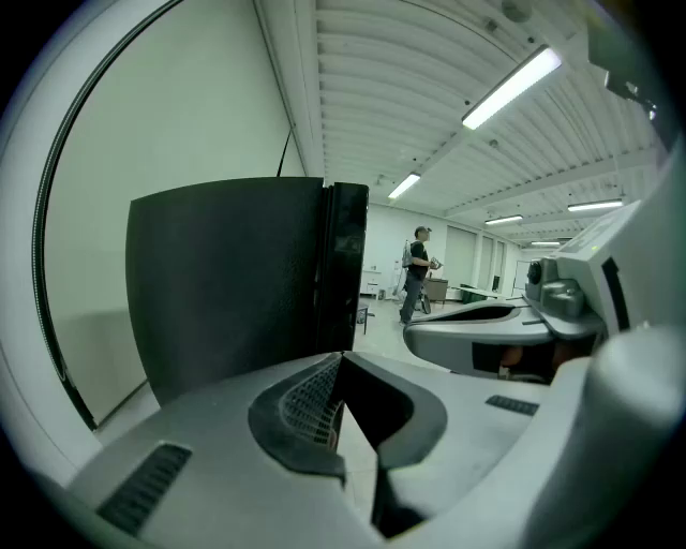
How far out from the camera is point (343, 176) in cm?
347.3

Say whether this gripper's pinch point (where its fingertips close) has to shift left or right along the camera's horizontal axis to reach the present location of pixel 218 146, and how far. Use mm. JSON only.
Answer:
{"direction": "left", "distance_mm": 692}

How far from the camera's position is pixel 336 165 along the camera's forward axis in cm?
303.4

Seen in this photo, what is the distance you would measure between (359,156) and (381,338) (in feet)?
10.304

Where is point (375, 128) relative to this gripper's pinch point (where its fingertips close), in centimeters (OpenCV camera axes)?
(48.1, -215.9, 173.0)

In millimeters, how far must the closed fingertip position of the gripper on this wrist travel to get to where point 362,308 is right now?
1981

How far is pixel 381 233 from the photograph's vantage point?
454.3 cm

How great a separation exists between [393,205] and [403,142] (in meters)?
2.510

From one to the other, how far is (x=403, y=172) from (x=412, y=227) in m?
2.032

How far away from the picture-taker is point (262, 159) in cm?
117.1

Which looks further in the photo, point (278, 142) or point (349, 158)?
point (349, 158)

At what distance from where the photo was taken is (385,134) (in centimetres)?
194.0

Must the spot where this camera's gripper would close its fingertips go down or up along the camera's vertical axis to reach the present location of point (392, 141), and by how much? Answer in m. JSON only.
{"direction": "up", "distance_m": 2.143}

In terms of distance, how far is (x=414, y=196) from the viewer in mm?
3935

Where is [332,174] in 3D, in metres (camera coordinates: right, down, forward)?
(-0.204, -2.315, 3.397)

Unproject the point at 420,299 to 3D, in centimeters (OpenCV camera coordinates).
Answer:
(184.7, 59.3, 355.3)

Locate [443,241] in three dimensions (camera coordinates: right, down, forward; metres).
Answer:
(3.269, -1.052, 4.685)

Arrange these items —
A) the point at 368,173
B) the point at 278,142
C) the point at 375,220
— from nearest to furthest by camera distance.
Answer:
the point at 278,142 < the point at 368,173 < the point at 375,220

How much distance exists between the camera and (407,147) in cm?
213.0

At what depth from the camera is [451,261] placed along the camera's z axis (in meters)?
4.756

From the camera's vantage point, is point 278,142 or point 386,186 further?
point 386,186

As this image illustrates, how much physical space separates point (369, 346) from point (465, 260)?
5.030m

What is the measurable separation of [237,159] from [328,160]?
2534mm

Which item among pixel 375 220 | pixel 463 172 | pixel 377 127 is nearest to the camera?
pixel 377 127

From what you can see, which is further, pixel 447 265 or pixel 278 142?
pixel 447 265

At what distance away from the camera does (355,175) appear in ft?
10.975

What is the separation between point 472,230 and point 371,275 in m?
4.061
